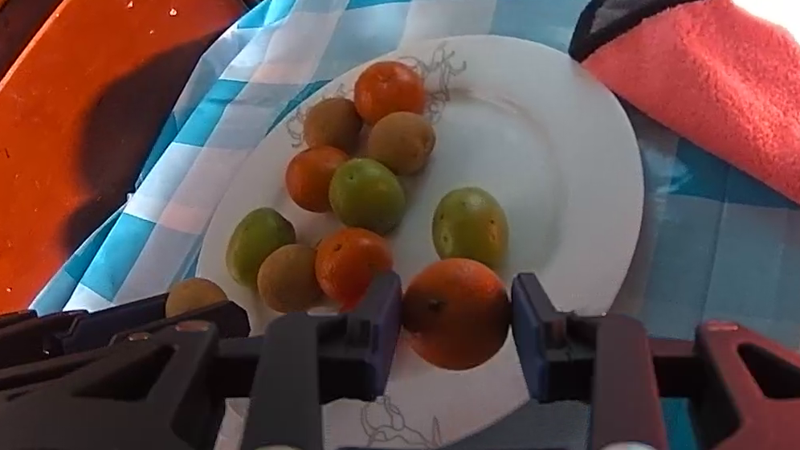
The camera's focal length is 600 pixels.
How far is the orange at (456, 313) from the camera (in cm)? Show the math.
True size ≈ 2.7 cm
Edge pixels: (456, 258), (456, 370)
Size in pixels = 370 − 258 = 112 px
Distance from the camera = focal length × true size ÷ size in pixels = 600 × 2.7 ÷ 112 = 14.5 cm
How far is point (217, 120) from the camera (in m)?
0.367
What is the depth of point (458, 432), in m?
0.170
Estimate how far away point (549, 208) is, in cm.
22.1
